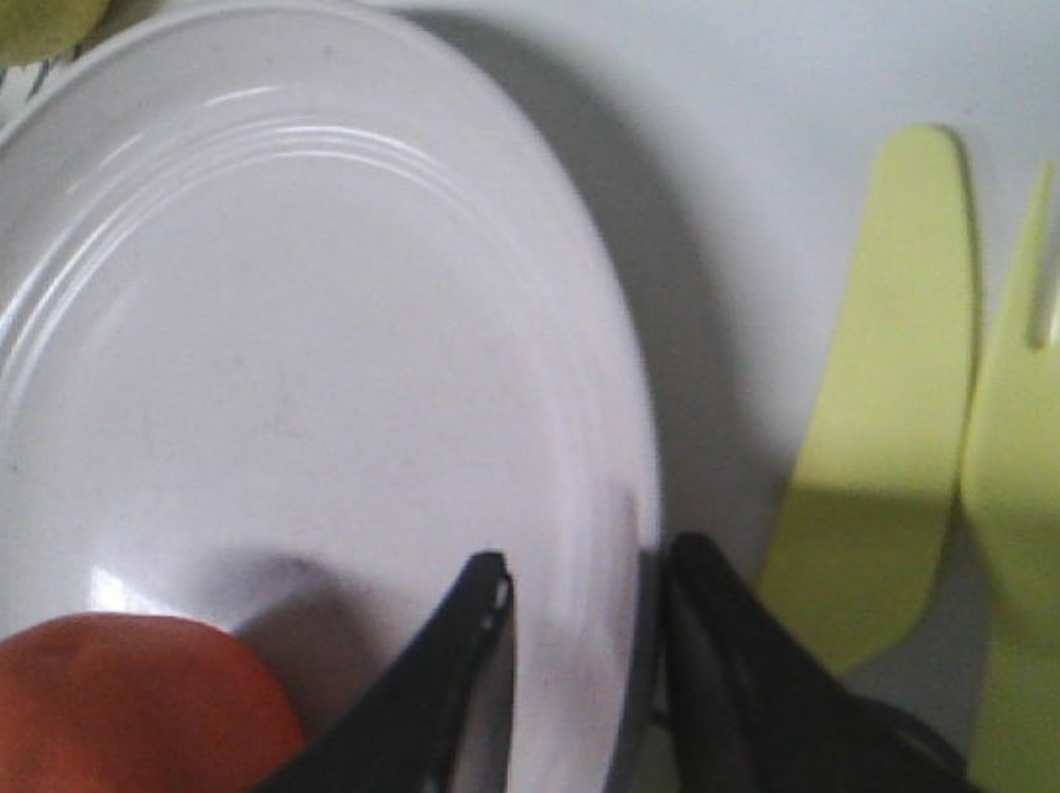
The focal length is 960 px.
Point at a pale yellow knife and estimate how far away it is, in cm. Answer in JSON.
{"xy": [889, 399], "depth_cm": 13.5}
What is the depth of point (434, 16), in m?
0.195
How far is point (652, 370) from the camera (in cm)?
15.8
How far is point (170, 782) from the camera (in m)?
0.129
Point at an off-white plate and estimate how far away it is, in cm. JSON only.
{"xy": [298, 341], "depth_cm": 18.6}
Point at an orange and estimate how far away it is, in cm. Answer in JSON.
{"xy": [102, 729], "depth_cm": 13.0}
